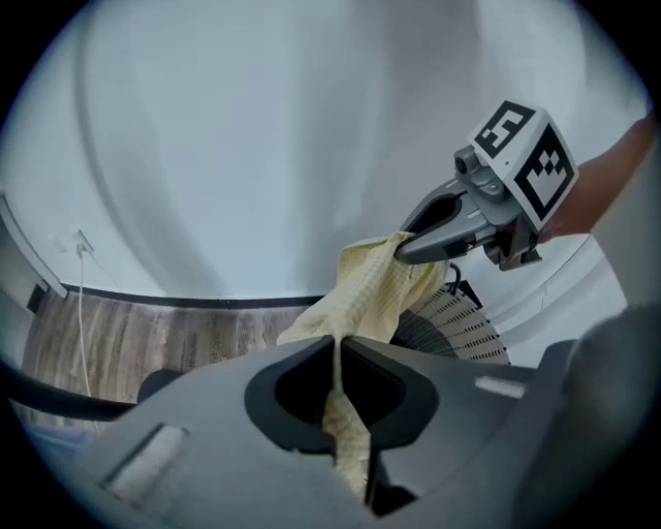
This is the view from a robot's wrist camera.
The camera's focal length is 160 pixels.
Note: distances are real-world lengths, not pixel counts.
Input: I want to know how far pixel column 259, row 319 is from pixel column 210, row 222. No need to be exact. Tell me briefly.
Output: Approximately 39 cm.
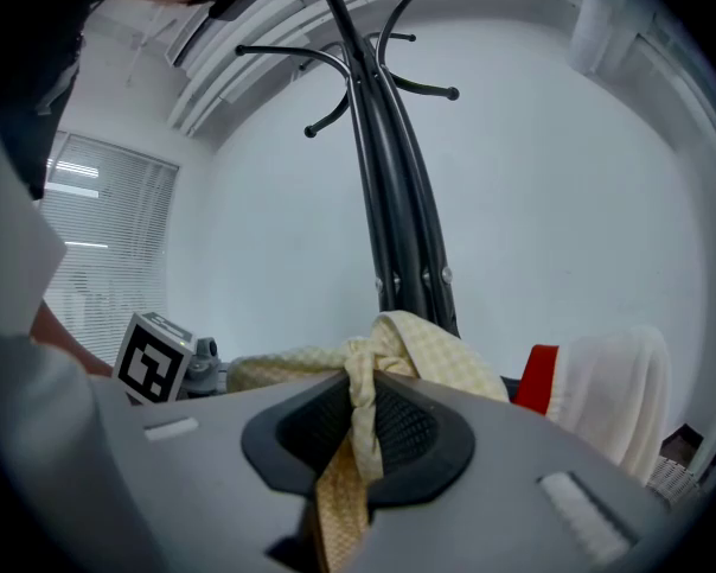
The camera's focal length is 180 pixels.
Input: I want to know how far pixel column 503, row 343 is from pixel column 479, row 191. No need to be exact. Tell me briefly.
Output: Approximately 44 cm.
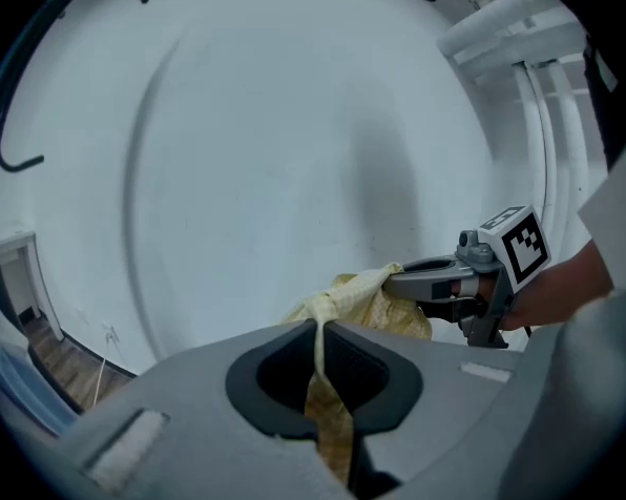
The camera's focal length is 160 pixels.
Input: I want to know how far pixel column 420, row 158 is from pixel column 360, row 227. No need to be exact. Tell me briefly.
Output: Approximately 34 cm.
